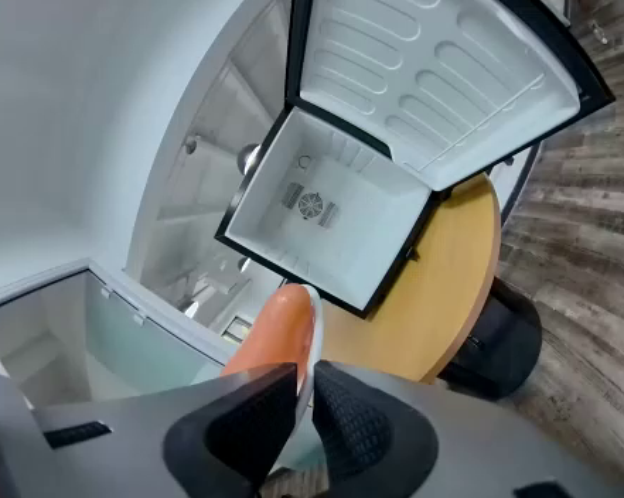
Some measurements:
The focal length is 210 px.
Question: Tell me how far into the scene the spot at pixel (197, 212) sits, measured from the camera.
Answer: I'd estimate 356.5 cm.

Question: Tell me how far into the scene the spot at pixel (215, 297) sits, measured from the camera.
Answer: I'd estimate 409.9 cm.

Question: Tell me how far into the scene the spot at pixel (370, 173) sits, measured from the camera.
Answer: I'd estimate 68.1 cm.

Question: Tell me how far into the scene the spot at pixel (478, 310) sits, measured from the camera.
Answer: I'd estimate 30.3 cm.

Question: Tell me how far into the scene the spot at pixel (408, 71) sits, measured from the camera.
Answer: I'd estimate 29.2 cm.

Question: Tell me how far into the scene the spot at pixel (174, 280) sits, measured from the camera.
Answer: I'd estimate 349.7 cm.

